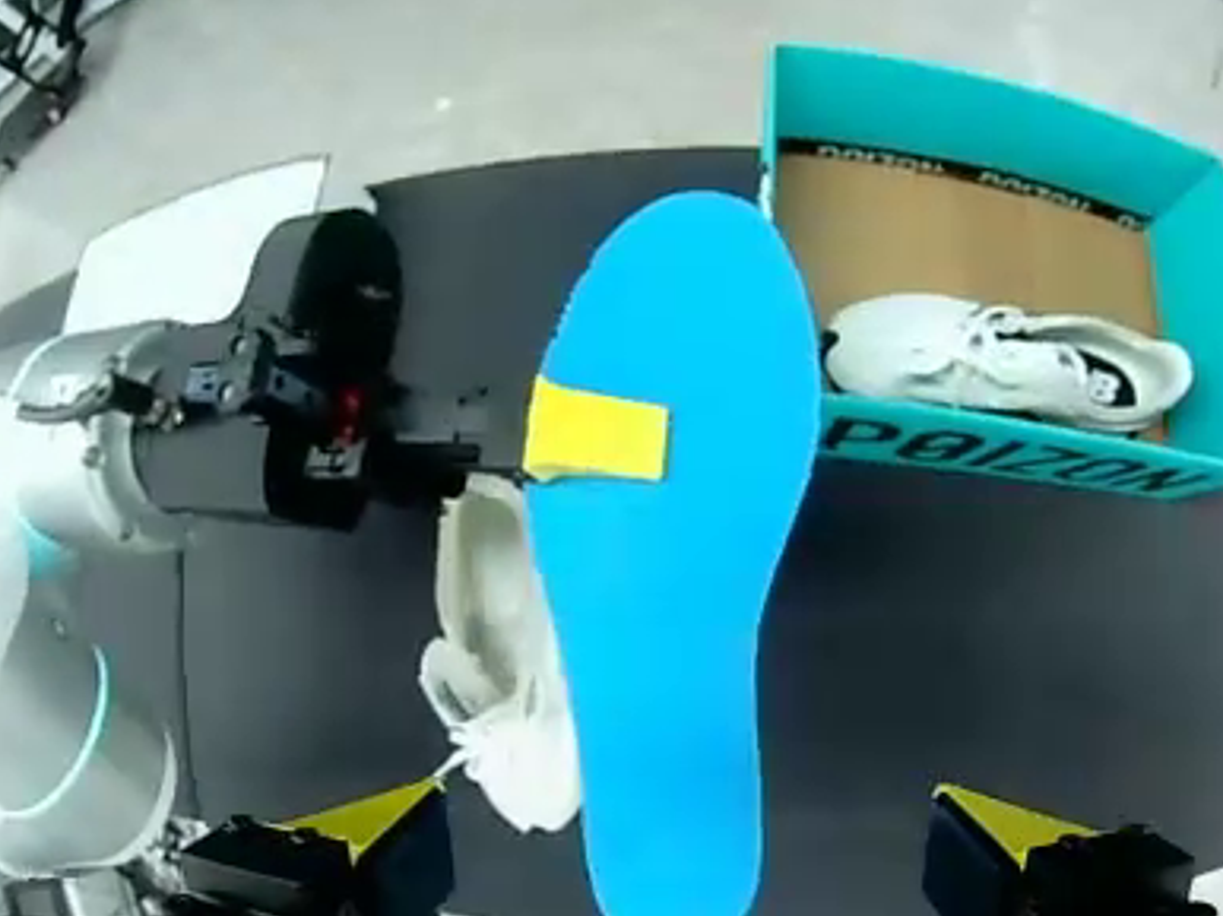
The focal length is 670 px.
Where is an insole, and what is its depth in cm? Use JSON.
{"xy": [692, 318], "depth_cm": 20.0}
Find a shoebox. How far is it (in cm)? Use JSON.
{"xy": [917, 179], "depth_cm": 51.5}
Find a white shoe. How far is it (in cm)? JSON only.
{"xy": [936, 350], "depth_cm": 42.5}
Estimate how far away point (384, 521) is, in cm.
54.0
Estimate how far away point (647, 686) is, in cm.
20.1
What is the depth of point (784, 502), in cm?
19.6
